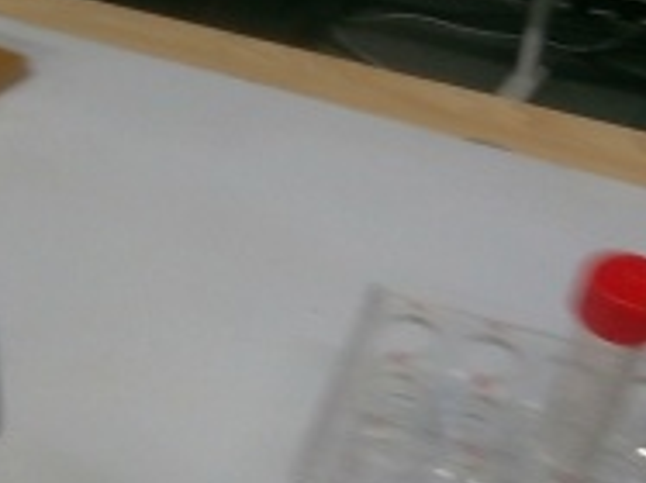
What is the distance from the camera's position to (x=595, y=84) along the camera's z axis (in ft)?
5.961

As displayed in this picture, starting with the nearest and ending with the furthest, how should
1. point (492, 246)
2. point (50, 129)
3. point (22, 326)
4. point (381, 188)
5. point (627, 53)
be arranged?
1. point (22, 326)
2. point (492, 246)
3. point (381, 188)
4. point (50, 129)
5. point (627, 53)

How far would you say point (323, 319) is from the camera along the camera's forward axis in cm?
33.1

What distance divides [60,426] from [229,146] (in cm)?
20.3

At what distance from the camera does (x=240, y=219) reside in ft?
1.258

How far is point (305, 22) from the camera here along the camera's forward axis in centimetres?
180.4

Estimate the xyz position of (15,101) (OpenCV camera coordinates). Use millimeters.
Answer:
(-196, -89, 467)

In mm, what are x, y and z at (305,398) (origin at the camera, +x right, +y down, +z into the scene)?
(-7, 62, 297)

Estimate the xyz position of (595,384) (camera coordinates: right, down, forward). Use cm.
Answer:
(6.3, 3.3, 17.7)

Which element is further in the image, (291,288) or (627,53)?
(627,53)

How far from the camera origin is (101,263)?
35.3 centimetres

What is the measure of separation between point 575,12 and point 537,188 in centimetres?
186.6

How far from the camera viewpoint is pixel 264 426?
286 mm

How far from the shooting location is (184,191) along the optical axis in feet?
1.309

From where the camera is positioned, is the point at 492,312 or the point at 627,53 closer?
the point at 492,312

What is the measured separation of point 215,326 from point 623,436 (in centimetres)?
17.5

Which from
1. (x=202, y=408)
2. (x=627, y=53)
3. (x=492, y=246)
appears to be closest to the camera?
(x=202, y=408)

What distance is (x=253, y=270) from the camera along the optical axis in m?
0.353

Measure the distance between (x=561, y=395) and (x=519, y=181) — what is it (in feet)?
0.789

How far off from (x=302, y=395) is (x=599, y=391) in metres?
0.143

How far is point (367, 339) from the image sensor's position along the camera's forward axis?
0.748 ft

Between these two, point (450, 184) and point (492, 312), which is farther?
point (450, 184)

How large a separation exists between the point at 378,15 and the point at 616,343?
6.662 feet
